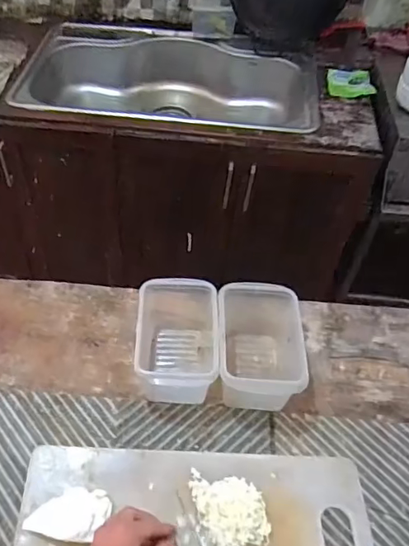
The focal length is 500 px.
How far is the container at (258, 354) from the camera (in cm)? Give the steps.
Edge pixels: (263, 283), (263, 410)
Physical span ≈ 16.9 cm
Span in pixels = 410 - 283 = 127 px
Distance = focal length * physical span / span in pixels = 500 * 16.9 / 127 = 66.5 cm
